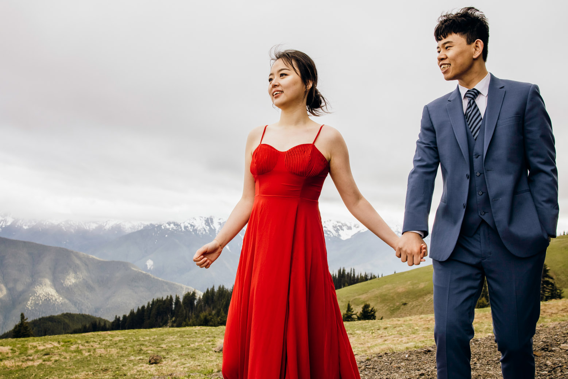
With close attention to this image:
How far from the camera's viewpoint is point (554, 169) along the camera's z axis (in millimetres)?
3328

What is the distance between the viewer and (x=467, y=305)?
3.34 metres

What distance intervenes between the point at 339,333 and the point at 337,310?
8.9 inches

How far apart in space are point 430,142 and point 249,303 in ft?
7.50

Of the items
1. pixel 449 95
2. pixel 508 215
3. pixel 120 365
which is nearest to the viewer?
pixel 508 215

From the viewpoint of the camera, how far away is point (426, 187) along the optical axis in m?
3.60

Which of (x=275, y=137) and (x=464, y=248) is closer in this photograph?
(x=464, y=248)

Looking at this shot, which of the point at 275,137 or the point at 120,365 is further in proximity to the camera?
the point at 120,365

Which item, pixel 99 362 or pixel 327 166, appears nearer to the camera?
pixel 327 166

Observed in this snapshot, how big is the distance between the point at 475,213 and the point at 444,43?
1653 millimetres

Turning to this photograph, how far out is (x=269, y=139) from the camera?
4046 mm

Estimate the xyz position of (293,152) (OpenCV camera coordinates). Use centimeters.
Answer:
(8, -35, 377)

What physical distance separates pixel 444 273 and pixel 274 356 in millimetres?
1619

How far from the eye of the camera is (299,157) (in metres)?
3.76

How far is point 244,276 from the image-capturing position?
148 inches

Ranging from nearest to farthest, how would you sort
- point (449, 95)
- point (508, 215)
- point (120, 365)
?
point (508, 215), point (449, 95), point (120, 365)

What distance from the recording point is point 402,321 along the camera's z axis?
1055 inches

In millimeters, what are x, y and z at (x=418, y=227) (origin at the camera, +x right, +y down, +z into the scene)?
(1157, 324, 3445)

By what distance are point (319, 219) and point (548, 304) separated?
74.6 feet

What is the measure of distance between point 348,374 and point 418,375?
4157 millimetres

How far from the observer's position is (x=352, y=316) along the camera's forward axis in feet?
226

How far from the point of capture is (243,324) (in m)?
3.67

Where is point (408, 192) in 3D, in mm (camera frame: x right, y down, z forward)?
(1131, 28, 3655)
